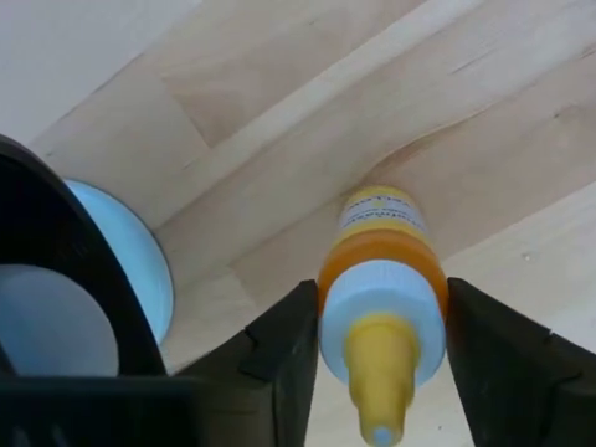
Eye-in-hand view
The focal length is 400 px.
> Is the spot at pixel (476, 179) nearer than 34 cm to the camera or not? Format: JSON
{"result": true}
> Please tell me the depth of the spot at pixel (510, 325) as seen from the camera. [centimetres] Format: JSON
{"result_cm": 7.2}
> What's the camera depth reading for the orange-capped bottle located at (380, 292) in centimetres? Format: JSON
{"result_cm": 8.5}
> how far away is the spot at pixel (576, 27) from the camera in this shot
[centimetres] Format: JSON
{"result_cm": 13.9}
> what is distance of the spot at pixel (45, 239) to the camera
[centimetres] Format: JSON
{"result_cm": 11.6}
